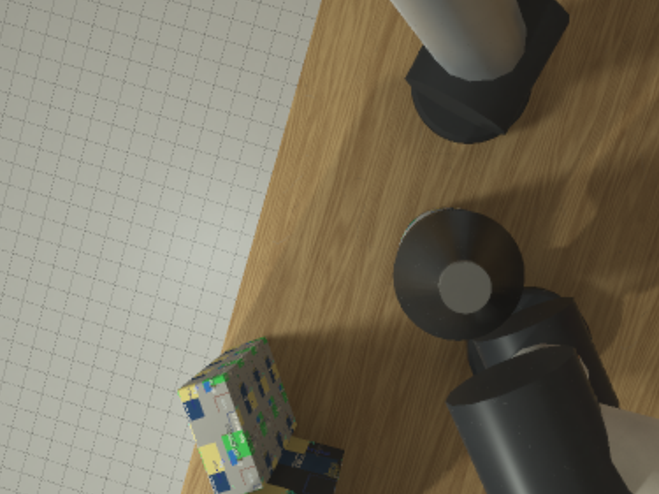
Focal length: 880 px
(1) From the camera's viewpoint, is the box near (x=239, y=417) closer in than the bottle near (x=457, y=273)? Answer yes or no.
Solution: No.
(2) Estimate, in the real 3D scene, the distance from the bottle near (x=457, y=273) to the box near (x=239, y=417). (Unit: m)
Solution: 0.234
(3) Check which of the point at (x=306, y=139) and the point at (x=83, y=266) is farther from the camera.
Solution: point at (x=83, y=266)
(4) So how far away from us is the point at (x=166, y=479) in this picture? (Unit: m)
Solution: 1.776
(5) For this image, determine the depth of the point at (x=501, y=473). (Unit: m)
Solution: 0.504
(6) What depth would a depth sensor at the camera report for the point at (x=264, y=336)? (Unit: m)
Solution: 0.834
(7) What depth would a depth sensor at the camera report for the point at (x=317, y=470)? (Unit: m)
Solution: 0.758
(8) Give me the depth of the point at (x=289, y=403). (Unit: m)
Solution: 0.836
